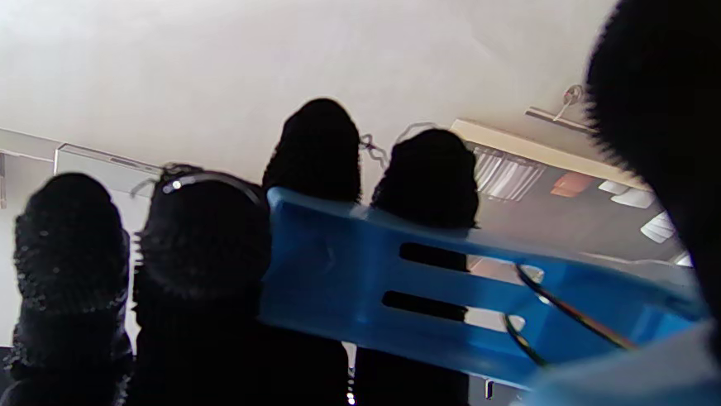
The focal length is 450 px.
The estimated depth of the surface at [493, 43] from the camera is 66 centimeters.
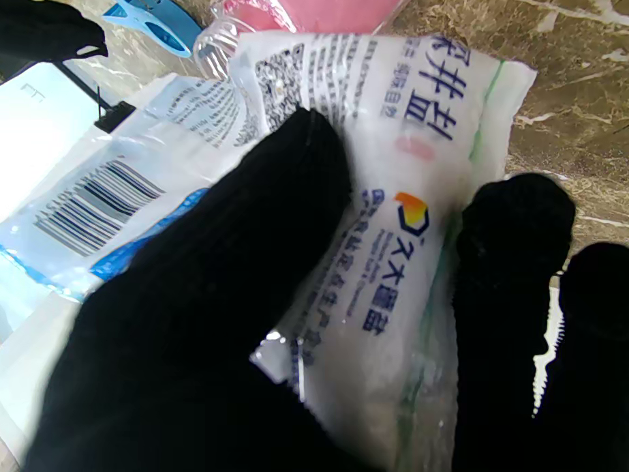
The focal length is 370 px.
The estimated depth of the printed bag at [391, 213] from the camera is 8 centimeters.
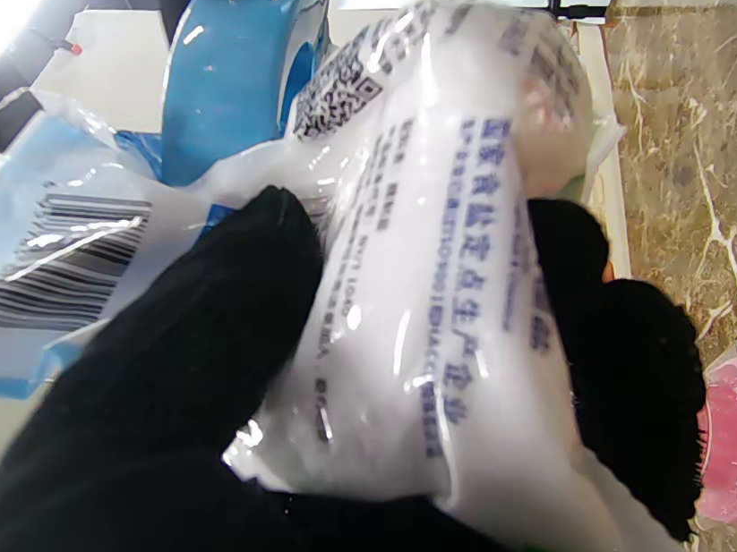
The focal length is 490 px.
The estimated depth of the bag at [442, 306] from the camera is 6 centimeters.
